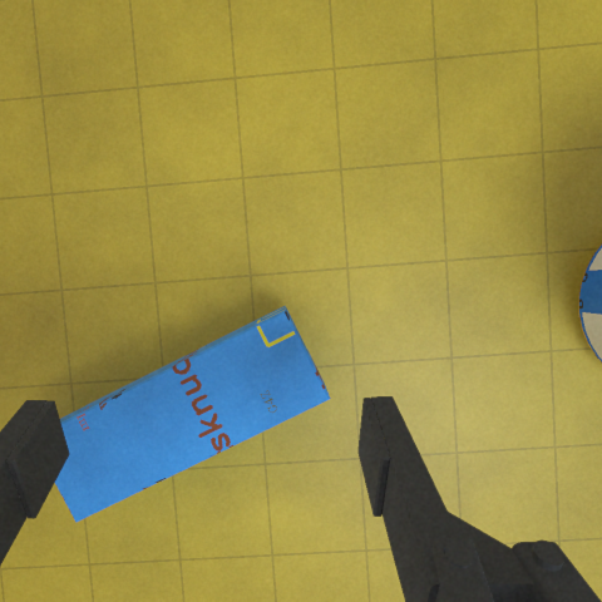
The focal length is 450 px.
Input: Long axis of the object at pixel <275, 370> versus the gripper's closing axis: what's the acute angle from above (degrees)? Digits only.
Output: 26
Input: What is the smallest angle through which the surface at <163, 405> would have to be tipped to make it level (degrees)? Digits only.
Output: 0
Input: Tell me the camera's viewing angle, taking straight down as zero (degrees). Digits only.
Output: 4
